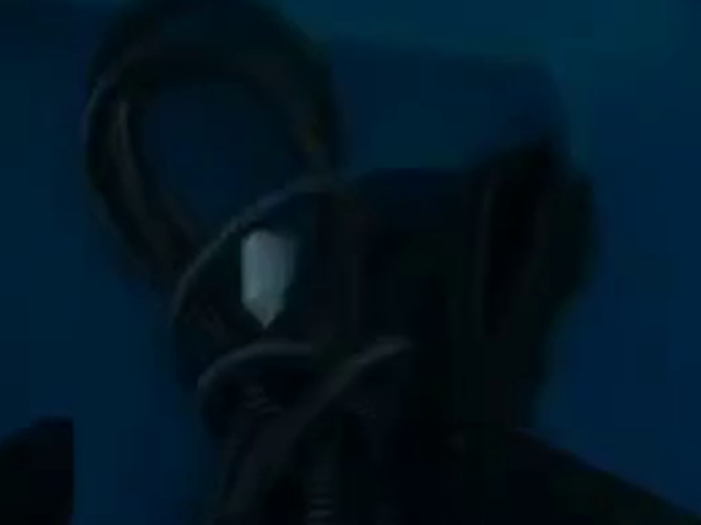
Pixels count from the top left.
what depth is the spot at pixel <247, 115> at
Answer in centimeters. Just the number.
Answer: 21.0
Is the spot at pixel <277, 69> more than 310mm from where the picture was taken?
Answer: no
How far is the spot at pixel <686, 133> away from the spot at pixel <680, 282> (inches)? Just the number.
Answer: 1.2
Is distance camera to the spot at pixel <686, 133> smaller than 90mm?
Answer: no
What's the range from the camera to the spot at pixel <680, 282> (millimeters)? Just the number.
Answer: 186
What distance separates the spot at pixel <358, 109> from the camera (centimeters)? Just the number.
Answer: 22.3
